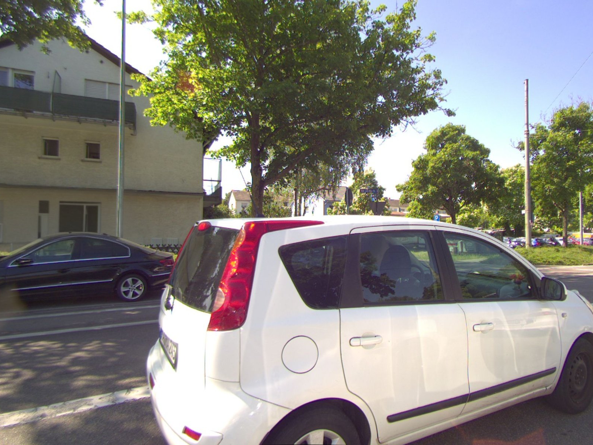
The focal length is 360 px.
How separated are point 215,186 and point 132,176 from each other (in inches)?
180

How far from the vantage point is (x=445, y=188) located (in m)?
29.1

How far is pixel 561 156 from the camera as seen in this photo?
73.6ft

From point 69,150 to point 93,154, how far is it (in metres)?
2.78

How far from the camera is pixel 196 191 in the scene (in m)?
17.4

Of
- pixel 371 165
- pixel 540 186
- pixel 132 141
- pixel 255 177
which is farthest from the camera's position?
pixel 371 165

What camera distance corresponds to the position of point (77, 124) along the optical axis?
16312mm

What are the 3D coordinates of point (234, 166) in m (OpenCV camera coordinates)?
(-2.74, -2.41, 16.39)

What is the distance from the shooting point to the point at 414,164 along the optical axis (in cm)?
2799

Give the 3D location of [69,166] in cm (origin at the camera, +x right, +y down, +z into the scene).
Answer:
(-1010, -237, 1654)

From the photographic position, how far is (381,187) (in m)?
45.2

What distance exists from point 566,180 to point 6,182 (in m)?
29.3

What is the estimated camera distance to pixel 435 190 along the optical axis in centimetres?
2693

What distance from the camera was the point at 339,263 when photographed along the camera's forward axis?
2.89m

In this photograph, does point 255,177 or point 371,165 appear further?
point 371,165

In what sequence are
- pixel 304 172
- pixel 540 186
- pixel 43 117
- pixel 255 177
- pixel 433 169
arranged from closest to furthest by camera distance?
1. pixel 255 177
2. pixel 43 117
3. pixel 304 172
4. pixel 540 186
5. pixel 433 169

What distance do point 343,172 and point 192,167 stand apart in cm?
862

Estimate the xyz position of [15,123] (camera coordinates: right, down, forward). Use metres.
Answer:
(-11.93, -4.02, 15.88)

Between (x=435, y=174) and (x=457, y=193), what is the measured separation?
4897mm

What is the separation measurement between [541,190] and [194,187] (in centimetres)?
2087

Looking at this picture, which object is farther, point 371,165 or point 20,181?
point 371,165

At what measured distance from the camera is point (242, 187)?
14.4 m

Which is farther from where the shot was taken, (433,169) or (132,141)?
(433,169)
